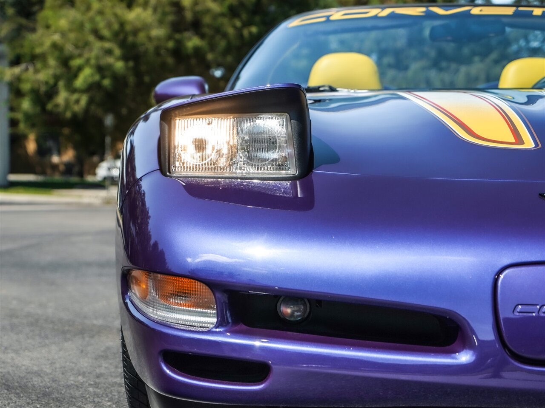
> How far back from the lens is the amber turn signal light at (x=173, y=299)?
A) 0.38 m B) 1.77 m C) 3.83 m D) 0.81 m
B
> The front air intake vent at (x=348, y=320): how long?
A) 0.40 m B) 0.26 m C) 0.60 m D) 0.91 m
A
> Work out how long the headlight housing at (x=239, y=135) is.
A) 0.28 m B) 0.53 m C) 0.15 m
A
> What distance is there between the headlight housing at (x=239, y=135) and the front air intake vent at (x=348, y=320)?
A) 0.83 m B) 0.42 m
B
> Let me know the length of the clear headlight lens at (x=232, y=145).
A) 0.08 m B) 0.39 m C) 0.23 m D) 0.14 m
C
